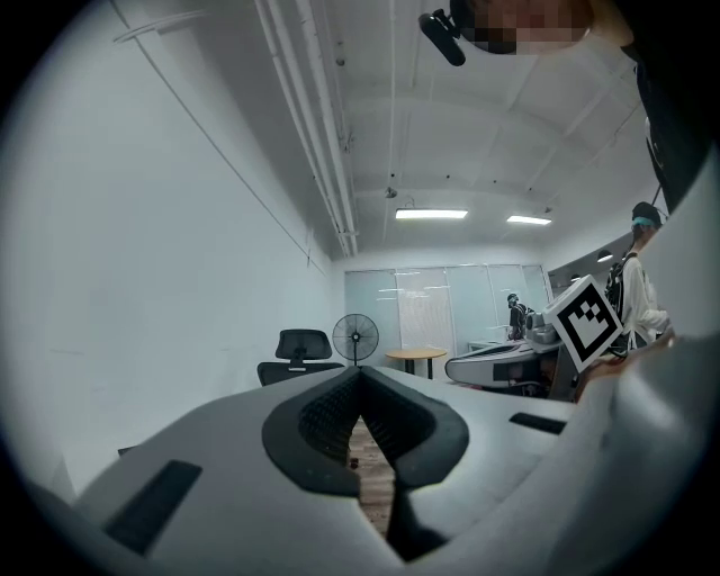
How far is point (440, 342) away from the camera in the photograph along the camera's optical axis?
10.073 feet

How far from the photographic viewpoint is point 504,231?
3.55m

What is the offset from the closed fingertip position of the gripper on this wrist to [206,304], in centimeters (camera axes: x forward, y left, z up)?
(59.0, 79.0, -4.0)

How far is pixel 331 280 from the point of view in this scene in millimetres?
3549

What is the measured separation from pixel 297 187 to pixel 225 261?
64.47 inches

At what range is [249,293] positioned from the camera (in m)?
1.07

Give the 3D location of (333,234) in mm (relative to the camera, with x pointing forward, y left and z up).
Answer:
(3713, 562, 1168)

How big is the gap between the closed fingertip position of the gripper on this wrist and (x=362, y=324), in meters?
2.82

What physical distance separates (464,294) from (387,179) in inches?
109.07

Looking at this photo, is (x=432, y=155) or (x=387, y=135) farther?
(x=432, y=155)

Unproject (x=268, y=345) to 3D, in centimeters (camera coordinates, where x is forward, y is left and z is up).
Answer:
(122.1, 71.8, -47.7)

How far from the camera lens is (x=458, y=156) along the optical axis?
224.1 cm

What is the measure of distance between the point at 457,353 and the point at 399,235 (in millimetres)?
2796

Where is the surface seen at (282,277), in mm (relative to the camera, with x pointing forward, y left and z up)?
(1577, 738, 87)

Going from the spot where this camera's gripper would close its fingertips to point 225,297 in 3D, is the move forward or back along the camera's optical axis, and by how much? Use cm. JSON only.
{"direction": "forward", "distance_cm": 73.1}

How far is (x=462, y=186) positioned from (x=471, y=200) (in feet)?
1.30

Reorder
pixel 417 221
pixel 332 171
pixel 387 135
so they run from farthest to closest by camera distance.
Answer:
pixel 417 221 → pixel 387 135 → pixel 332 171

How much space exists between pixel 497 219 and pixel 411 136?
116.51 inches

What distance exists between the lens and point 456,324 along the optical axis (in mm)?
3123

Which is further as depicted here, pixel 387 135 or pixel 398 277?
pixel 398 277

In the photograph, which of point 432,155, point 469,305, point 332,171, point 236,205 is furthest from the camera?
point 469,305

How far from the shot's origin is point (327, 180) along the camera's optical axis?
1695mm

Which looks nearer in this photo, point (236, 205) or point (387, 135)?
point (236, 205)

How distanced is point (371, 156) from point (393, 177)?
1.885 ft

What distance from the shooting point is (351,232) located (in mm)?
2711

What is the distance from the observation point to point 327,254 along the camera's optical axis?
339.6 centimetres

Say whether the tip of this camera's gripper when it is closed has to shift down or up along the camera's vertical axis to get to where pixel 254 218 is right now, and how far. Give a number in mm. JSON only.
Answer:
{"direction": "up", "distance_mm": 570}
